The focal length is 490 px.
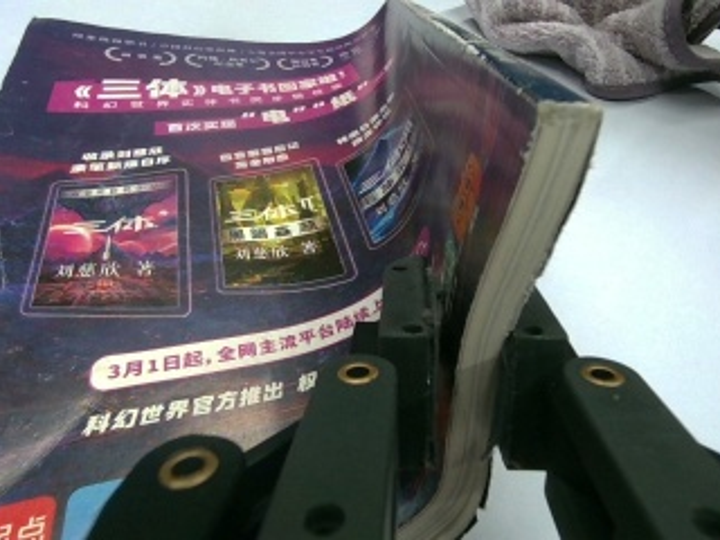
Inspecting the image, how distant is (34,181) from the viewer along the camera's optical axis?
6.40 inches

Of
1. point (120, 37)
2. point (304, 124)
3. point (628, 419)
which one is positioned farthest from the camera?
point (120, 37)

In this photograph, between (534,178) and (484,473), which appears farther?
(484,473)

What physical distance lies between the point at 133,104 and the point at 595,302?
0.19m

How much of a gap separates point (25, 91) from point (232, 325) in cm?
13.9

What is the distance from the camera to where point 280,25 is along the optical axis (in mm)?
303

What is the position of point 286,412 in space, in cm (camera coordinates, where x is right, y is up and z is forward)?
(-1.7, -3.3, 11.4)

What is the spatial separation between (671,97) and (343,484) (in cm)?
33.3

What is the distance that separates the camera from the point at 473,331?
0.07 meters

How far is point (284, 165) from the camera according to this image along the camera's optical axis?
0.19m

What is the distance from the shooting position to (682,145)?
0.24 metres

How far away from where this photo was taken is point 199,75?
8.96 inches

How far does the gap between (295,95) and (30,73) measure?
0.341ft

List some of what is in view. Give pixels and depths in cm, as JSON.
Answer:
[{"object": "magazine", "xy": [185, 259], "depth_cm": 14.8}]

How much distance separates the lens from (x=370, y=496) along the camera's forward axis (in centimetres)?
5.0

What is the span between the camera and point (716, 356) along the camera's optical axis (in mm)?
145

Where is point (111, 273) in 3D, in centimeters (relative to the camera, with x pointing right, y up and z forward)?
(-6.9, -0.1, 14.1)

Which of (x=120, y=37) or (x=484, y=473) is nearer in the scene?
(x=484, y=473)
